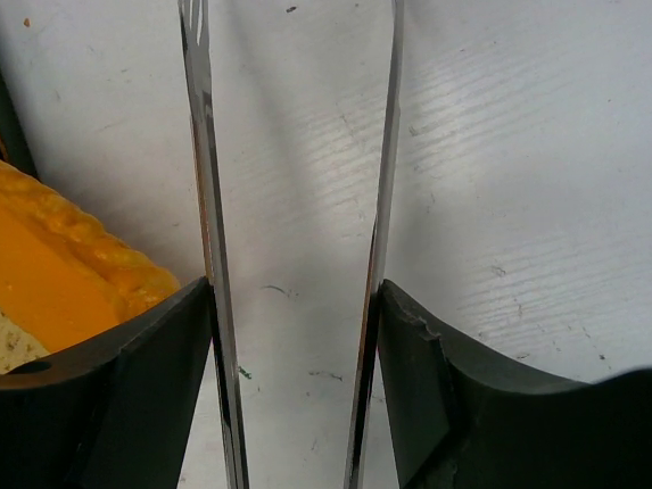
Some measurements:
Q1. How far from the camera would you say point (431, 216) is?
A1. approximately 185 mm

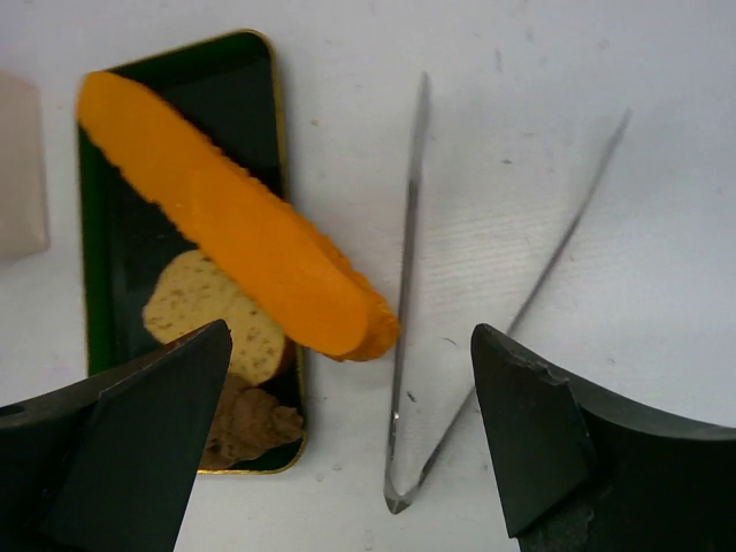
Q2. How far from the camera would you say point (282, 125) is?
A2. approximately 312 mm

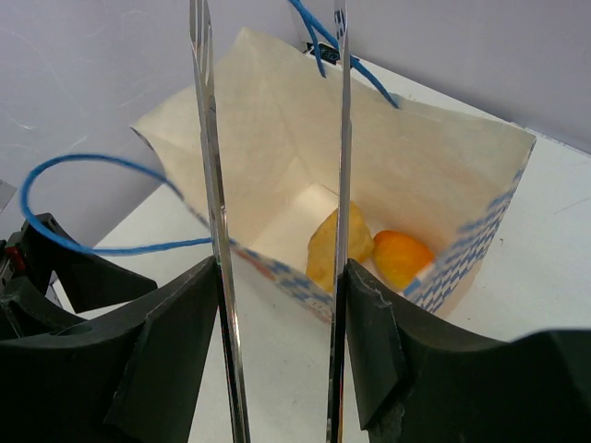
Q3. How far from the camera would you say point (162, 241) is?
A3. approximately 620 mm

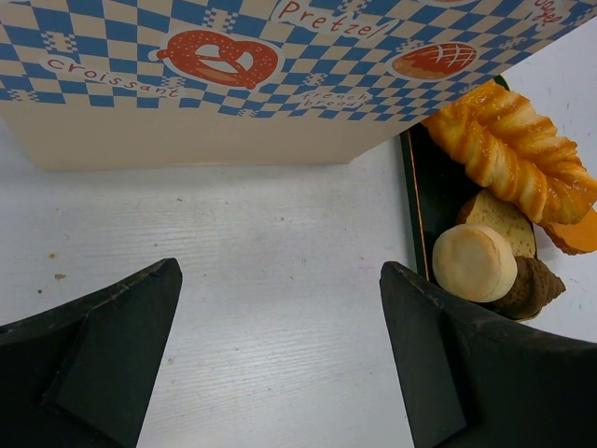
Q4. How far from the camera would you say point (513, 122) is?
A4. approximately 377 mm

